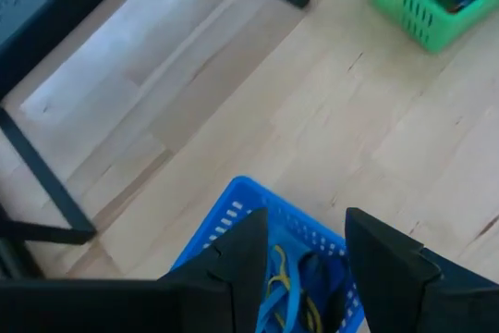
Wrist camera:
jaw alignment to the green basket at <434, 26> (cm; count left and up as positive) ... (-11, 8)
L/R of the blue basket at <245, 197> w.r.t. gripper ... left
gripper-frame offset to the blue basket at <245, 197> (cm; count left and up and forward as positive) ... (3, -4, 10)
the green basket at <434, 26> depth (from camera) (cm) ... 23
